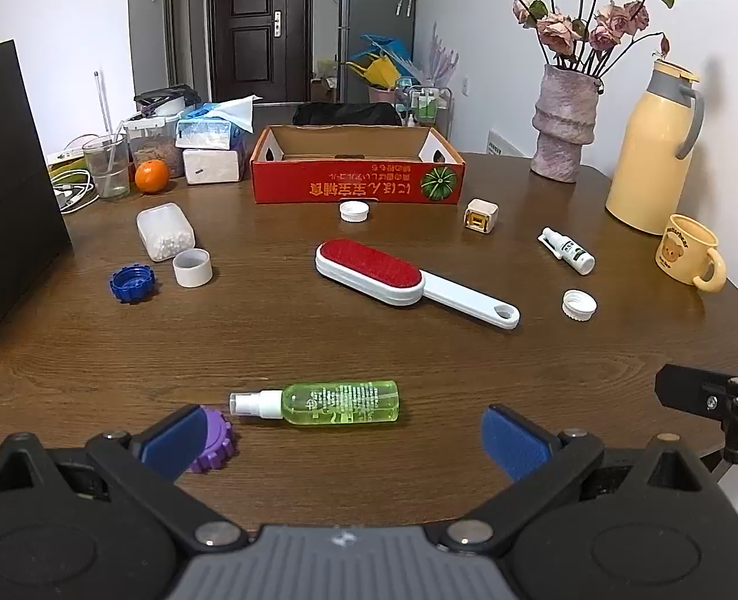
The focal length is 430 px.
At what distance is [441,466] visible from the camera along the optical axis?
30.6 cm

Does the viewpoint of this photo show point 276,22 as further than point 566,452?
Yes

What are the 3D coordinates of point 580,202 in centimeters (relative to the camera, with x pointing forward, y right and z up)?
(75.1, 41.0, 18.8)

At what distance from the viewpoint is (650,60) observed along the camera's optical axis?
2.542 feet

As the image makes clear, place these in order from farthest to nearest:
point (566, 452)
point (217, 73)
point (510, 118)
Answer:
1. point (217, 73)
2. point (510, 118)
3. point (566, 452)

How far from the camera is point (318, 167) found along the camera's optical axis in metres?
0.62

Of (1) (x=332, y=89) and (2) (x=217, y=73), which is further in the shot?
(2) (x=217, y=73)

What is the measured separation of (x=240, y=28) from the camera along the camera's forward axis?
13.040ft

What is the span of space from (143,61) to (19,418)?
3.12 metres

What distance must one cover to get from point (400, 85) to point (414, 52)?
0.74m

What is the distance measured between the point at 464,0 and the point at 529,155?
109.2 cm

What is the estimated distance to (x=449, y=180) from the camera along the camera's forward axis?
2.135 ft

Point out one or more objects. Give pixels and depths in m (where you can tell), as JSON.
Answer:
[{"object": "blue cap", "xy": [132, 283], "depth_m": 0.449}, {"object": "white cup", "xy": [191, 268], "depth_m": 0.487}, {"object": "green spray bottle", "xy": [327, 403], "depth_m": 0.313}, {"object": "yellow thermos", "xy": [651, 147], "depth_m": 0.598}, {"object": "purple cap", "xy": [212, 439]}, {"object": "red cardboard box", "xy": [357, 174], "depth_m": 0.631}]

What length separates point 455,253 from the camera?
0.56 metres

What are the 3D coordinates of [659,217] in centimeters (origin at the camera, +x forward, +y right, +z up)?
(64.9, 53.4, 14.9)

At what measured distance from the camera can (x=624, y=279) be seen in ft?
1.77

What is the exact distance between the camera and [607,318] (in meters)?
0.46

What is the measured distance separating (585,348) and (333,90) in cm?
398.6
